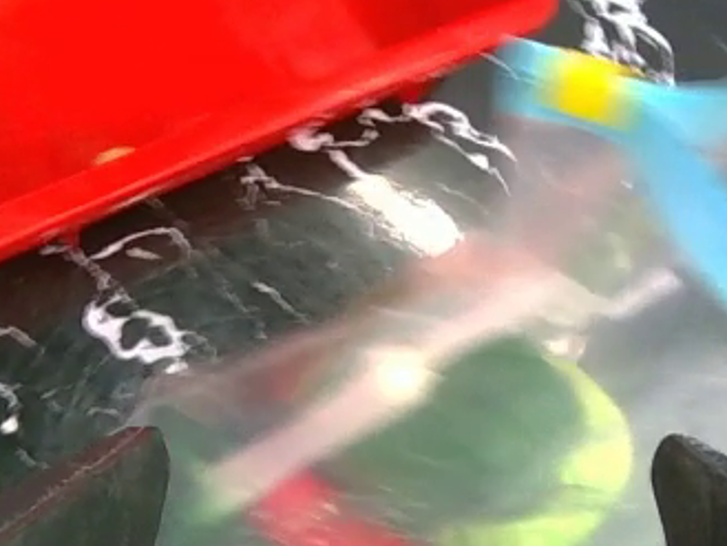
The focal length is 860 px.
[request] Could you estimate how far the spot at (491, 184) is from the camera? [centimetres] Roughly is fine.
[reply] 45 centimetres or so.
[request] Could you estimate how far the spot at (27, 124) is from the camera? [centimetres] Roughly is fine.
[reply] 38 centimetres or so.
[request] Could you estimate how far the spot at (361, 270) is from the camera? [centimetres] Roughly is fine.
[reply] 42 centimetres or so.
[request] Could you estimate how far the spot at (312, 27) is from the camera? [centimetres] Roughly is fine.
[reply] 44 centimetres or so.
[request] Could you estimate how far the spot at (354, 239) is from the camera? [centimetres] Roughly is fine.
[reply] 42 centimetres or so.
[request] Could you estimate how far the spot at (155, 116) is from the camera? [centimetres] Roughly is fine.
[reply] 40 centimetres or so.
